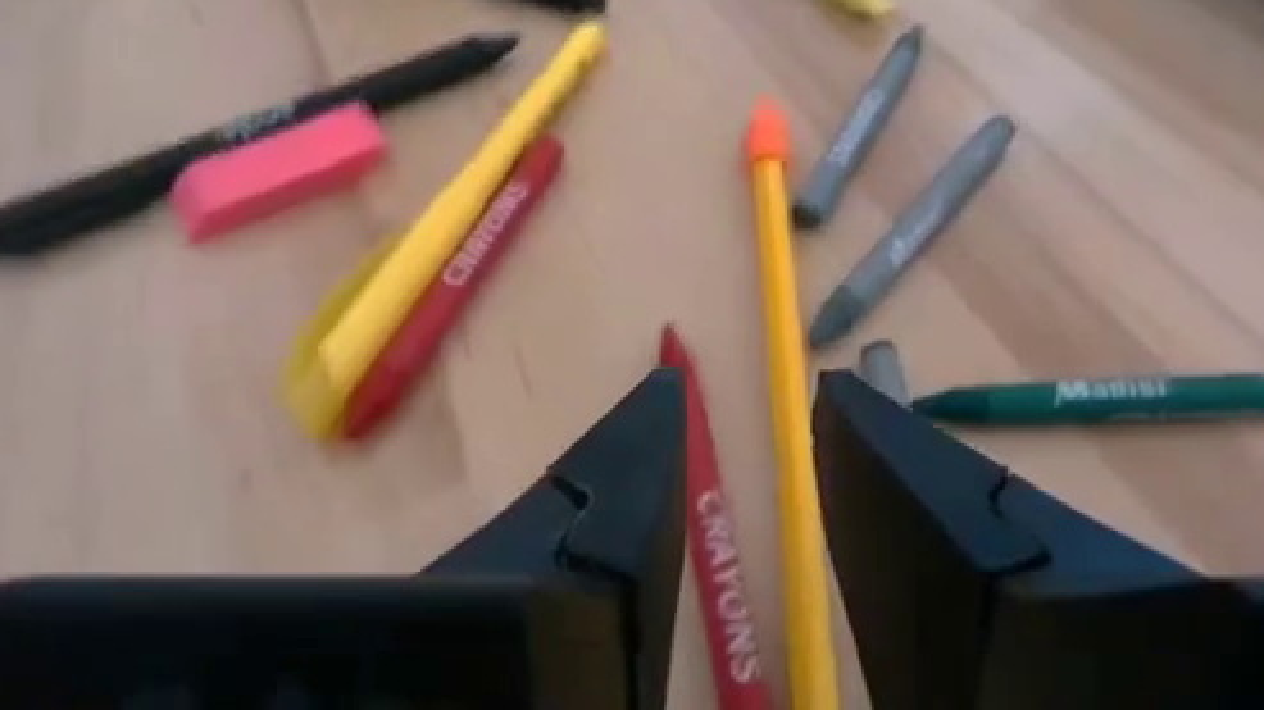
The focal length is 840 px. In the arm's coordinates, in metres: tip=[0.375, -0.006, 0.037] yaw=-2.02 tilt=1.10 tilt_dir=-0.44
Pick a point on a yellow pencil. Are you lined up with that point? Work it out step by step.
Yellow pencil: pixel (775, 267)
Where the gripper would land if it went straight down: (747, 558)
Offset right in the picture ≈ 0.008 m
Offset up in the picture ≈ 0.061 m
Picture right, in the arm's axes = (cos(yaw), sin(yaw)) = (cos(-2.02), sin(-2.02)) = (-0.434, -0.901)
Picture up, in the arm's axes = (-sin(yaw), cos(yaw)) = (0.901, -0.434)
Move = offset right · picture right + offset up · picture up = 0.008 · (-0.434, -0.901) + 0.061 · (0.901, -0.434) = (0.051, -0.034) m
Target = tip + move = (0.375, -0.006) + (0.051, -0.034) = (0.426, -0.040) m
Length of the move = √(0.051² + (-0.034)²) = 0.061 m
Lined up (within 0.02 m)? 0.061 ≥ 0.02, so no
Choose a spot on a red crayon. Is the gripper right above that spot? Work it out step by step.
Red crayon: pixel (434, 316)
Where the gripper would land if it went straight down: (747, 558)
Offset right in the picture ≈ -0.062 m
Offset up in the picture ≈ 0.047 m
Picture right, in the arm's axes = (cos(yaw), sin(yaw)) = (cos(-2.02), sin(-2.02)) = (-0.434, -0.901)
Picture up, in the arm's axes = (-sin(yaw), cos(yaw)) = (0.901, -0.434)
Move = offset right · picture right + offset up · picture up = -0.062 · (-0.434, -0.901) + 0.047 · (0.901, -0.434) = (0.069, 0.035) m
Target = tip + move = (0.375, -0.006) + (0.069, 0.035) = (0.444, 0.029) m
Length of the move = √(0.069² + 0.035²) = 0.077 m
Lined up (within 0.02 m)? 0.077 ≥ 0.02, so no
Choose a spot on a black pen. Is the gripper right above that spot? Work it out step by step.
Black pen: pixel (57, 214)
Where the gripper would land if it went straight down: (747, 558)
Offset right in the picture ≈ -0.155 m
Offset up in the picture ≈ 0.075 m
Picture right, in the arm's axes = (cos(yaw), sin(yaw)) = (cos(-2.02), sin(-2.02)) = (-0.434, -0.901)
Picture up, in the arm's axes = (-sin(yaw), cos(yaw)) = (0.901, -0.434)
Move = offset right · picture right + offset up · picture up = -0.155 · (-0.434, -0.901) + 0.075 · (0.901, -0.434) = (0.135, 0.107) m
Target = tip + move = (0.375, -0.006) + (0.135, 0.107) = (0.510, 0.101) m
Length of the move = √(0.135² + 0.107²) = 0.172 m
Lined up (within 0.02 m)? 0.172 ≥ 0.02, so no
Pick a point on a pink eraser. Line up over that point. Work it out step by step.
Pink eraser: pixel (303, 162)
Where the gripper would land if it went straight down: (747, 558)
Offset right in the picture ≈ -0.103 m
Offset up in the picture ≈ 0.092 m
Picture right, in the arm's axes = (cos(yaw), sin(yaw)) = (cos(-2.02), sin(-2.02)) = (-0.434, -0.901)
Picture up, in the arm's axes = (-sin(yaw), cos(yaw)) = (0.901, -0.434)
Move = offset right · picture right + offset up · picture up = -0.103 · (-0.434, -0.901) + 0.092 · (0.901, -0.434) = (0.128, 0.053) m
Target = tip + move = (0.375, -0.006) + (0.128, 0.053) = (0.503, 0.047) m
Length of the move = √(0.128² + 0.053²) = 0.139 m
Lined up to begin with (within 0.02 m)? 0.139 ≥ 0.02, so no
